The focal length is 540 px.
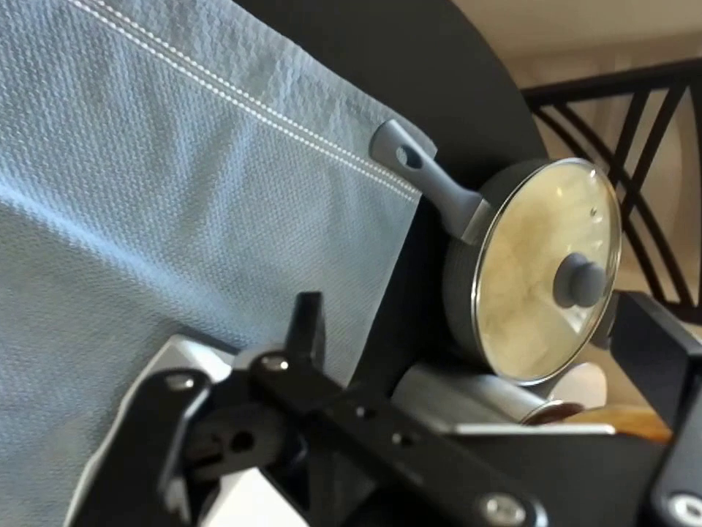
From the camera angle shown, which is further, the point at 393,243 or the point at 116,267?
the point at 393,243

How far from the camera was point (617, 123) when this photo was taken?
79.4cm

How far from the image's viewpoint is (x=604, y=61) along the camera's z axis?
816 mm

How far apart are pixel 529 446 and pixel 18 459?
41.5 cm

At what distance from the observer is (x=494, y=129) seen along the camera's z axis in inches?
22.86

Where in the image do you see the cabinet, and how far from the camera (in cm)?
[252,501], 30.7 cm

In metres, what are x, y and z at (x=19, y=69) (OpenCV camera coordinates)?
(-0.198, -0.116, 0.329)

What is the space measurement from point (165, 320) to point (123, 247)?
0.072 metres

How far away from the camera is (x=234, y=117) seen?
0.413m

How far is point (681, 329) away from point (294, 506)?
0.100 m

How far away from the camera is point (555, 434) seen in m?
0.095

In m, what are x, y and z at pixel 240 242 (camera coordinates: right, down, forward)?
(-0.090, -0.017, 0.443)

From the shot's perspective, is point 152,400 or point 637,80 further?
point 637,80

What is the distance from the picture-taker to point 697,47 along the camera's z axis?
0.727m

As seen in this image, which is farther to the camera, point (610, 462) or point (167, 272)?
point (167, 272)

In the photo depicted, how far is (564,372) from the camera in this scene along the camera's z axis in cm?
65.2

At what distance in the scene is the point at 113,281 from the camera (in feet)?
1.296

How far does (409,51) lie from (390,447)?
46.9 centimetres
